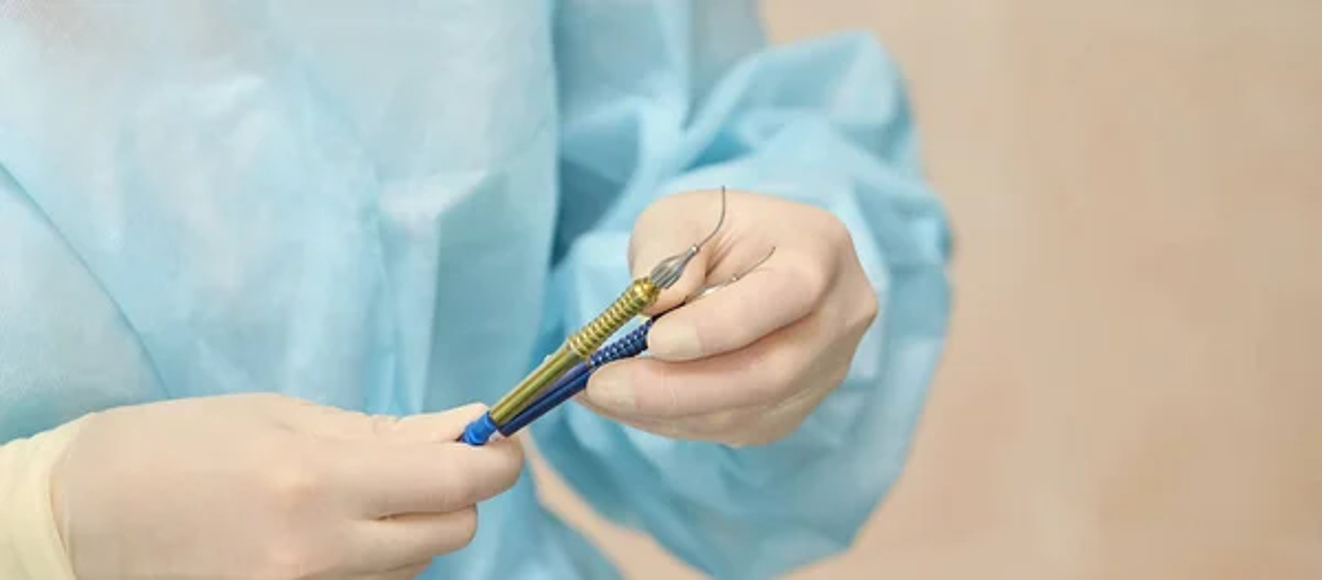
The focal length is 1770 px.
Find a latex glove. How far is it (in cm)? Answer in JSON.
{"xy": [741, 323], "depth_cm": 51.2}
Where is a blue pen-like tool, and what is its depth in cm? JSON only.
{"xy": [580, 373], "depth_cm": 48.6}
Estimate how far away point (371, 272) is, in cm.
56.1
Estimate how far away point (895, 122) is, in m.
0.679
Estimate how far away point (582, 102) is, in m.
0.634
